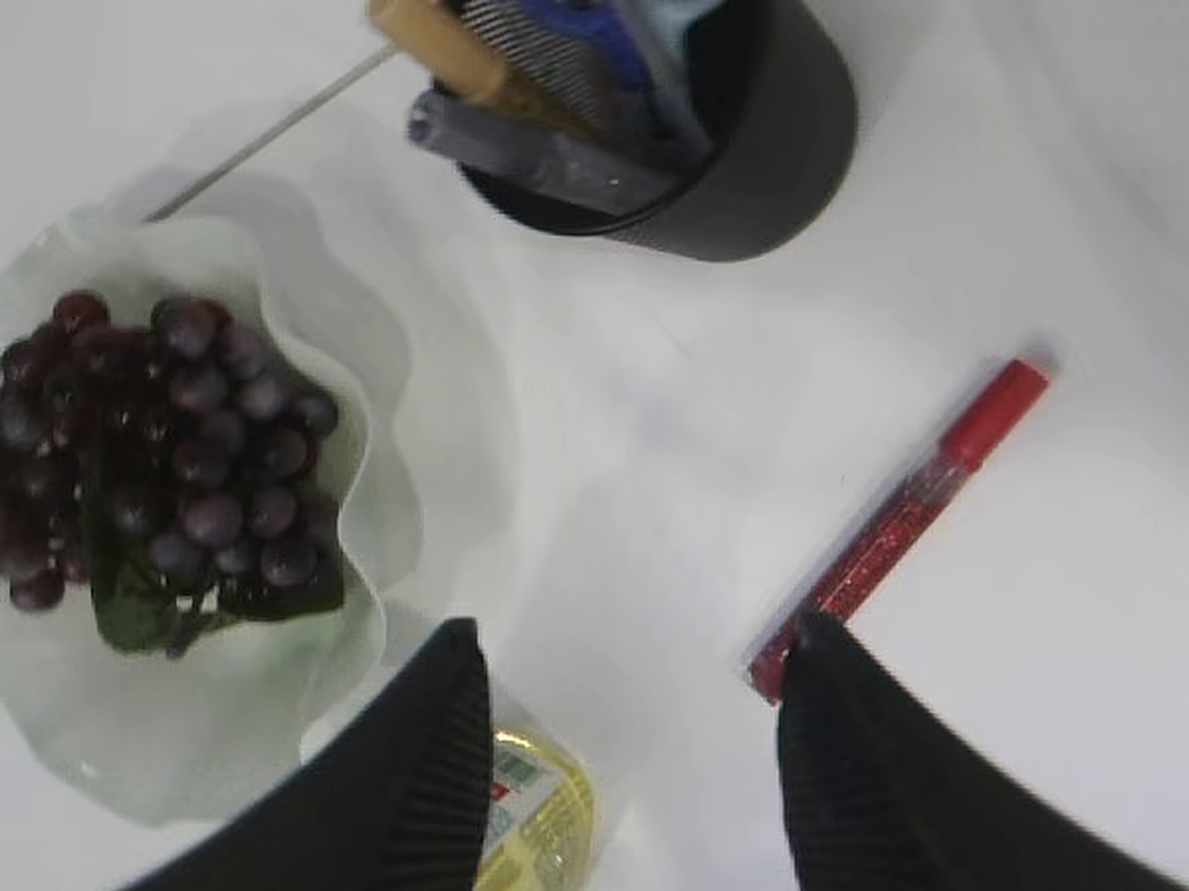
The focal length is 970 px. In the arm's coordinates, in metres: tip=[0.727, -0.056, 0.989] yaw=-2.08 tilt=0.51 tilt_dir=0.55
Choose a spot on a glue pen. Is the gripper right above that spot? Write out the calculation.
Glue pen: pixel (900, 523)
Spot straight below the gripper: (898, 417)
Gap right in the picture ~ 0.004 m
Gap up in the picture ~ -0.029 m
Picture right, in the arm's axes = (cos(yaw), sin(yaw)) = (cos(-2.08), sin(-2.08)) = (-0.487, -0.873)
Picture up, in the arm's axes = (-sin(yaw), cos(yaw)) = (0.873, -0.487)
Move = gap right * picture right + gap up * picture up = 0.004 * (-0.487, -0.873) + (-0.029) * (0.873, -0.487) = (-0.027, 0.011) m
Goal = tip + move = (0.727, -0.056) + (-0.027, 0.011) = (0.700, -0.045) m
Length of the move = sqrt((-0.027)**2 + 0.011**2) = 0.029 m
Lined up (within 0.02 m)? 0.029 >= 0.02, so no
